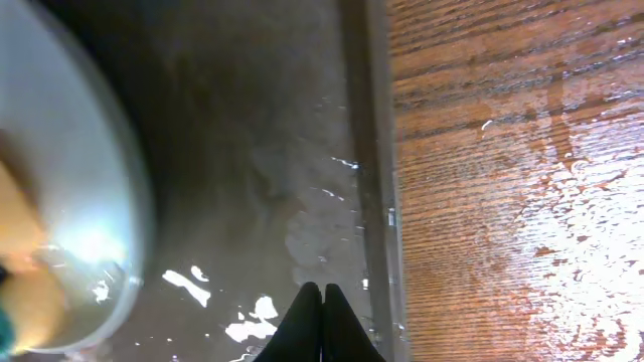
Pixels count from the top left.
range to the wet wooden table at (503, 151) (inches):
4.3
range to the spot at pixel (326, 269) (inches):
5.4
